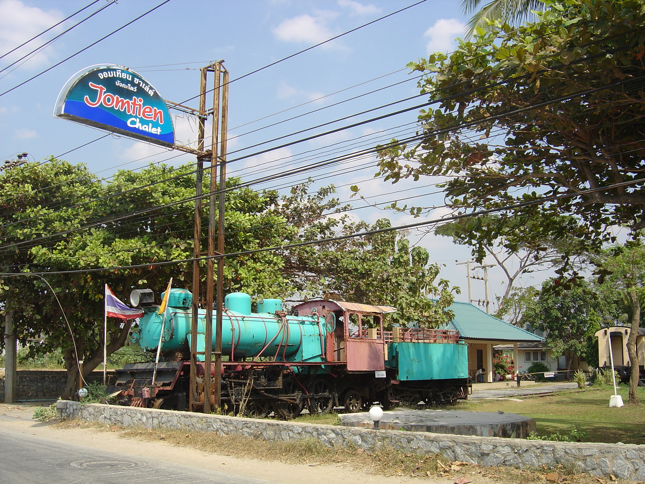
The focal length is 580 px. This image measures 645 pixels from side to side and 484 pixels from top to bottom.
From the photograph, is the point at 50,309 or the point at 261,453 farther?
the point at 50,309

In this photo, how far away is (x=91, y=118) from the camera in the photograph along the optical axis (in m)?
11.9

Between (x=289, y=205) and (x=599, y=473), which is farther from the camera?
(x=289, y=205)

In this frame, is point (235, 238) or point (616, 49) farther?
point (235, 238)

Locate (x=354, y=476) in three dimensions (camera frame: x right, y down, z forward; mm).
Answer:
(450, 3341, 8273)

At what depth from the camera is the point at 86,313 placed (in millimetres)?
20016

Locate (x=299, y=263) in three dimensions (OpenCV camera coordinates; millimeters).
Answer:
(-950, 901, 23844)

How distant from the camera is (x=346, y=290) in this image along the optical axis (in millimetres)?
23688

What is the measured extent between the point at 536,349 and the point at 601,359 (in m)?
10.1

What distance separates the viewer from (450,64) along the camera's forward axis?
380 inches

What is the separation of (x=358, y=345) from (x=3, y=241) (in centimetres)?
1236

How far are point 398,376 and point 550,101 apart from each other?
12469 mm

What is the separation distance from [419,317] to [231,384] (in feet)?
35.2

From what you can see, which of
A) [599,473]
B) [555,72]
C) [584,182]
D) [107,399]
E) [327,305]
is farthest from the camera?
[327,305]

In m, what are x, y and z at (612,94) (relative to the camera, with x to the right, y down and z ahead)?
(4.44, -2.25, 8.91)

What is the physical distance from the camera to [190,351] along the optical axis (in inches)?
589

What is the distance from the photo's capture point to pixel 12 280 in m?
19.6

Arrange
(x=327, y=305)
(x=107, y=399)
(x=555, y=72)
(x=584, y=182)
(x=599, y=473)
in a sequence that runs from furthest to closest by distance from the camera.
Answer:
(x=327, y=305), (x=107, y=399), (x=584, y=182), (x=555, y=72), (x=599, y=473)

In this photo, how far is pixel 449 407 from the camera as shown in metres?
19.8

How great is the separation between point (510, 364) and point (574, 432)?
28517 mm

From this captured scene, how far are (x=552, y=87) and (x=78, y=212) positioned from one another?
15427 mm

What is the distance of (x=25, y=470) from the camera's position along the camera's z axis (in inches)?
330

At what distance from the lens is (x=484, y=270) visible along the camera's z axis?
150 feet
